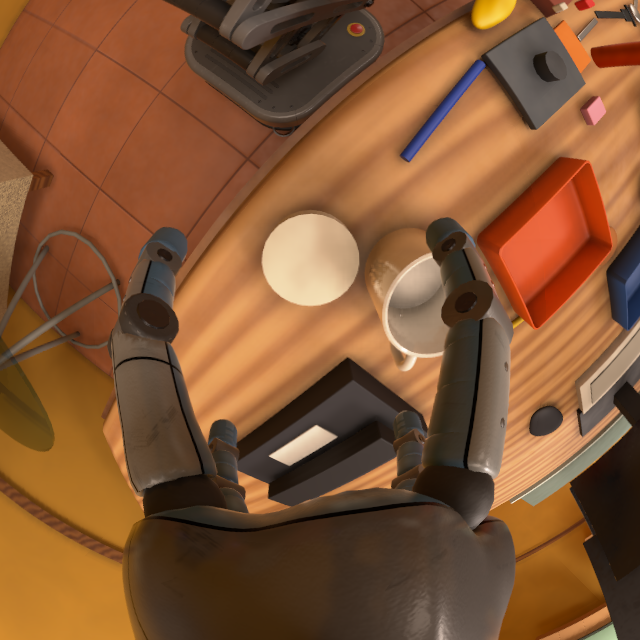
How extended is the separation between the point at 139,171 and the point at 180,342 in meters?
0.910

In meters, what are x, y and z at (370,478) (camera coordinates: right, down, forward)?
(0.102, 0.321, 0.515)

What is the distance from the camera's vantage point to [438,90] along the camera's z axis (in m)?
0.202

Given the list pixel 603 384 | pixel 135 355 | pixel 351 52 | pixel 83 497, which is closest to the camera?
pixel 135 355

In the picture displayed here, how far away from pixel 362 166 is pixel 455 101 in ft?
0.394

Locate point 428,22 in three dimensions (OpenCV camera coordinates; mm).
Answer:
(393, -1078, 582)

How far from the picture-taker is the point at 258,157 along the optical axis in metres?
0.852

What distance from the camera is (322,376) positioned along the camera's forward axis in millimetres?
367

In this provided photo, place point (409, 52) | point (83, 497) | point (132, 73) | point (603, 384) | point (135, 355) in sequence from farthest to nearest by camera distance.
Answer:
point (83, 497)
point (132, 73)
point (603, 384)
point (409, 52)
point (135, 355)

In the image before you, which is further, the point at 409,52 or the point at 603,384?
the point at 603,384

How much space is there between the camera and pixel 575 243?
28.0cm

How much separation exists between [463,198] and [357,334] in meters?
0.197

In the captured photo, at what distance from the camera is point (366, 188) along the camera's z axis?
25.5 centimetres

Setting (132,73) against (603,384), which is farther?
(132,73)

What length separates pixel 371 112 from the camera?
21.7 centimetres

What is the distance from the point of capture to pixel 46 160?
70.8cm

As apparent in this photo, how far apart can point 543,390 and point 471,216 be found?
1.309 feet

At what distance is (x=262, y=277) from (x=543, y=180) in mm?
341

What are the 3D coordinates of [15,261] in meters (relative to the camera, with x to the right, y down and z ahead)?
(-1.655, -0.318, 0.904)

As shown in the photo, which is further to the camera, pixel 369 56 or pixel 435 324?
pixel 369 56

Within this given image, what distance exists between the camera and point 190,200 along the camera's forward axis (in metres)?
0.905

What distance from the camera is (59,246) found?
915mm

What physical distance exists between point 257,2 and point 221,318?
0.440m
